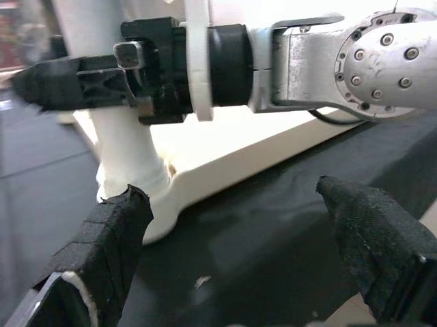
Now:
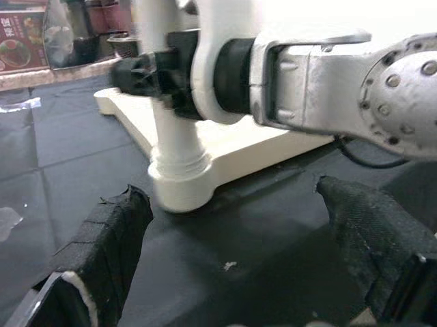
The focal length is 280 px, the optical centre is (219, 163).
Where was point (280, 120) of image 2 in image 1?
moved
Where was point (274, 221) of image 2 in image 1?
[251, 232]
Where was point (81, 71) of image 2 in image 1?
hidden
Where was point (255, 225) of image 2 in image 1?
[232, 236]
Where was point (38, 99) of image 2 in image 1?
[9, 101]
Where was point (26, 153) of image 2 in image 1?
out of view
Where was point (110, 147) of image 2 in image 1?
[82, 153]
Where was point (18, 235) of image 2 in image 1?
out of view
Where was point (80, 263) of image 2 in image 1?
on the gripper
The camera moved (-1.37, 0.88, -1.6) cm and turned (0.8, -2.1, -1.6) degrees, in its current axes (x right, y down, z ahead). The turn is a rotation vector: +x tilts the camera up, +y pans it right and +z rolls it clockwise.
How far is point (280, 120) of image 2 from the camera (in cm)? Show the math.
In image 1: it moved, so can't triangulate
Depth by eye ≈ 15.2 cm
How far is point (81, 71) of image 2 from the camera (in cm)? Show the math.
In image 1: hidden, so can't triangulate
Depth by eye ≈ 106.7 cm
